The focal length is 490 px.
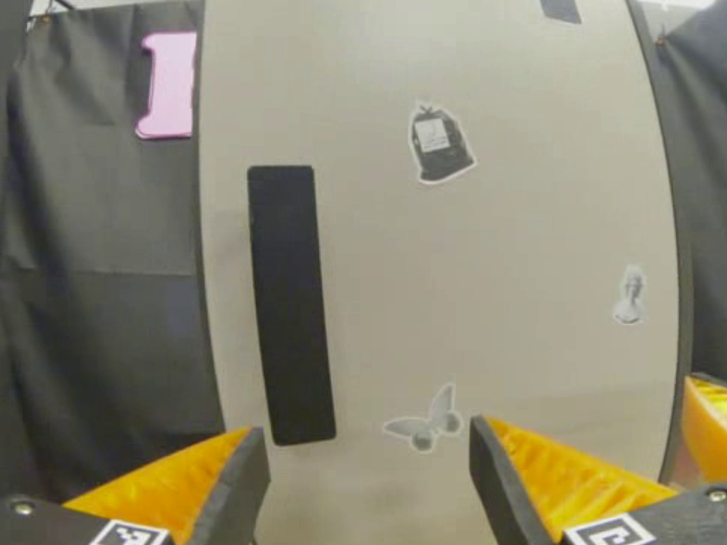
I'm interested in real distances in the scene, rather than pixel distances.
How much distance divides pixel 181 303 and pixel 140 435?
10.5cm

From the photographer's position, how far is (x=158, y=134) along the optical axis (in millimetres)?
292

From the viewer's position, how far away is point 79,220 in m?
0.26

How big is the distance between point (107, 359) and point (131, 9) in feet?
0.96

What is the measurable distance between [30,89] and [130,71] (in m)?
0.08

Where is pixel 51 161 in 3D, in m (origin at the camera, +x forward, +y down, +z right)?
(0.259, -0.071, -0.204)

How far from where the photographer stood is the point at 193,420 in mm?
275

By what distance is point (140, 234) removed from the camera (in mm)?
279

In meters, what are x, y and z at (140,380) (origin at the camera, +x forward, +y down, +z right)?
(0.269, 0.081, -0.134)

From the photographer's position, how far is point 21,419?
0.806ft

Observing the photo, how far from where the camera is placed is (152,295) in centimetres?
27.4

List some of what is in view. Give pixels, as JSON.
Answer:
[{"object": "cabinet door", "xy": [435, 231]}]

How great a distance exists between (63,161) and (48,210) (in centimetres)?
3.8

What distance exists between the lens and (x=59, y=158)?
10.30 inches

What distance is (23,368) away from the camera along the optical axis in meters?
0.25
